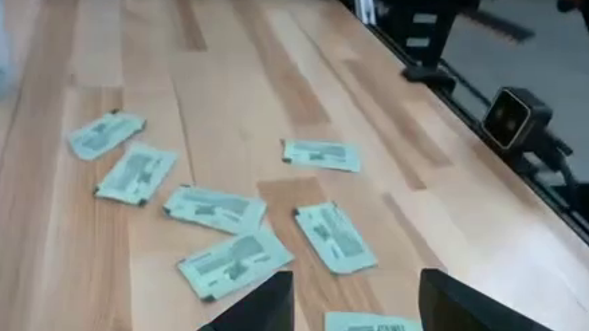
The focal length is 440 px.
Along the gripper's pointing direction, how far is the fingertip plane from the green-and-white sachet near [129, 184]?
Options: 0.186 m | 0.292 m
0.186 m
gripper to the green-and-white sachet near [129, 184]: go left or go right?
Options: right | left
left
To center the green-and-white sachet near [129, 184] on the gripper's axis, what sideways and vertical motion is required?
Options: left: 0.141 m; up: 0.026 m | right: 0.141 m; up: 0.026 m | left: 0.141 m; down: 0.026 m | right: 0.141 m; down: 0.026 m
left: 0.141 m; down: 0.026 m
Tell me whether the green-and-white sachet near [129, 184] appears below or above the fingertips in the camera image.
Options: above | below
above
